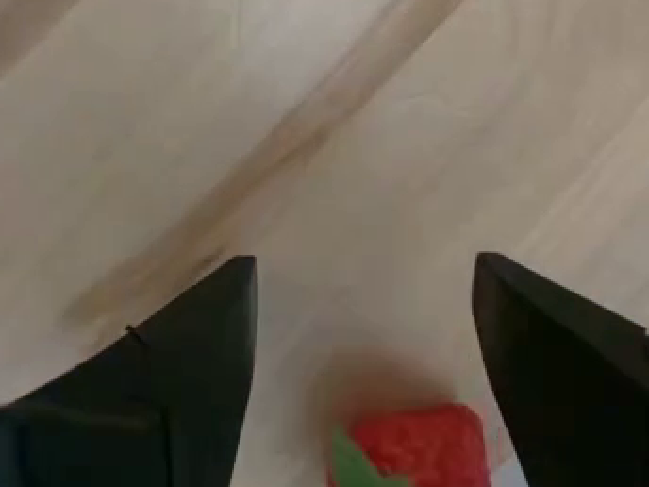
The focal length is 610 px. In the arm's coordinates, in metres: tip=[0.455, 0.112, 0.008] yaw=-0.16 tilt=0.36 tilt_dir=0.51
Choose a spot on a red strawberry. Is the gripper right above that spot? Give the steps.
Red strawberry: at (421, 444)
Spot straight below the gripper: (342, 262)
Gap right in the image: about 0.015 m
Gap up in the image: about -0.037 m
Image right, in the arm's axes = (cos(yaw), sin(yaw)) = (cos(-0.16), sin(-0.16)) = (0.987, -0.159)
Image up, in the arm's axes = (-sin(yaw), cos(yaw)) = (0.159, 0.987)
Move = gap right * image right + gap up * image up = 0.015 * (0.987, -0.159) + (-0.037) * (0.159, 0.987) = (0.009, -0.039) m
New position = tip + move = (0.455, 0.112) + (0.009, -0.039) = (0.464, 0.073) m
Distance to move = sqrt(0.009^2 + (-0.039)^2) = 0.040 m
Lined up (within 0.02 m)? 0.040 >= 0.02, so no
